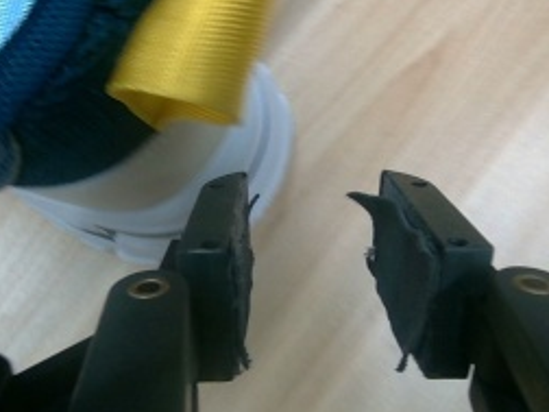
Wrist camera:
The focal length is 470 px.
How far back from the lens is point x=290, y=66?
17.1 cm
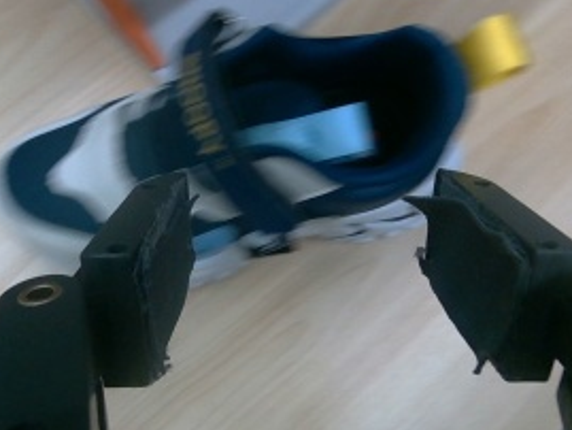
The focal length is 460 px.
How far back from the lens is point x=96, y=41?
26.7 cm
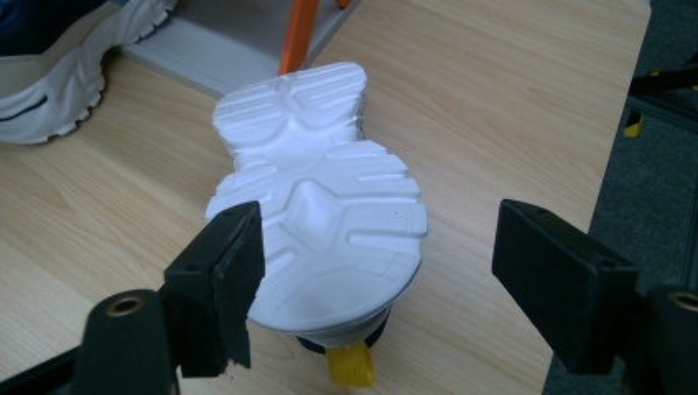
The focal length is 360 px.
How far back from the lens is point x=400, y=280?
11.9 cm
